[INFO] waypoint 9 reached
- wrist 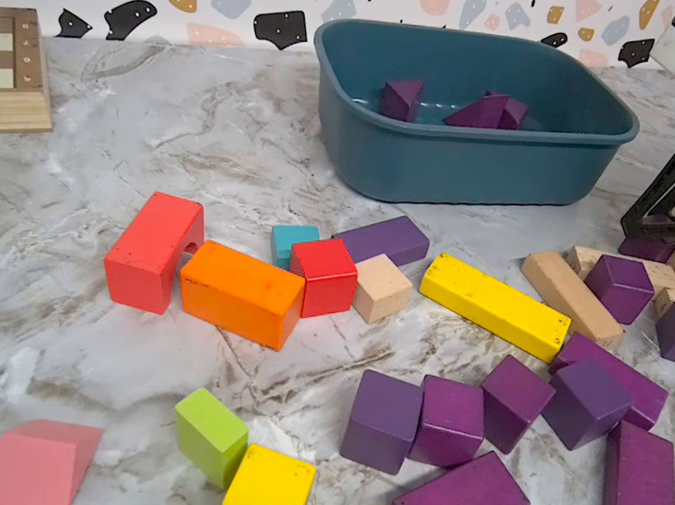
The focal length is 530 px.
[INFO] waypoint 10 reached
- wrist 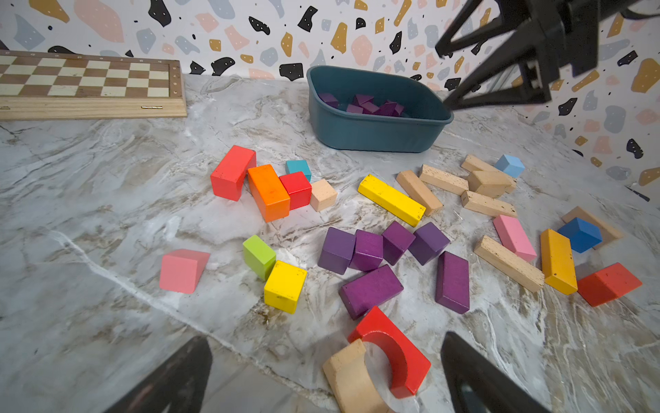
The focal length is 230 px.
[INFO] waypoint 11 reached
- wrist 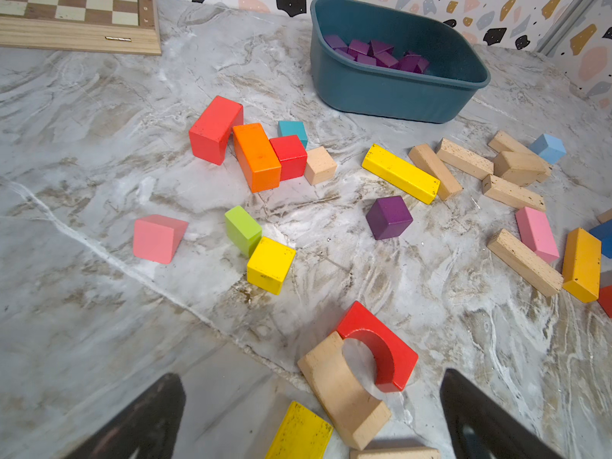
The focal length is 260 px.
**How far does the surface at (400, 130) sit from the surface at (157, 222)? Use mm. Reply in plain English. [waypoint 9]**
The straight-line distance between the surface at (157, 222) and the surface at (400, 130) is 159 mm.

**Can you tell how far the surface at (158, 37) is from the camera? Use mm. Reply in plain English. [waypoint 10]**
The surface at (158, 37) appears at a camera distance of 423 mm.

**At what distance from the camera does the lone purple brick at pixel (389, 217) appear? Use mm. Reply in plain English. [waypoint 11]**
The camera's distance to the lone purple brick at pixel (389, 217) comes out to 238 mm.

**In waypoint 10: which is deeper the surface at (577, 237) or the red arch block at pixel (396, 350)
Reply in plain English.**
When the surface at (577, 237) and the red arch block at pixel (396, 350) are compared by camera distance, the farther is the surface at (577, 237).

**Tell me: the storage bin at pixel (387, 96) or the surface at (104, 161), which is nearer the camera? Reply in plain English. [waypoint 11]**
Between the storage bin at pixel (387, 96) and the surface at (104, 161), the lens is nearest to the surface at (104, 161).

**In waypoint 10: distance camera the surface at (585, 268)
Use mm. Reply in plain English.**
The surface at (585, 268) lies at roughly 319 mm from the camera.

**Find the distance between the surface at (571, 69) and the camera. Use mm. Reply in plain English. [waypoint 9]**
The range from the camera to the surface at (571, 69) is 477 mm.

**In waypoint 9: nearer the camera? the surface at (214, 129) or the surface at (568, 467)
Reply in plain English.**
Checking the surface at (214, 129) against the surface at (568, 467), the one with less depth is the surface at (568, 467).

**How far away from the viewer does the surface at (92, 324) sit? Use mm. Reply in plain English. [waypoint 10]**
From the lens, the surface at (92, 324) is about 176 mm away.

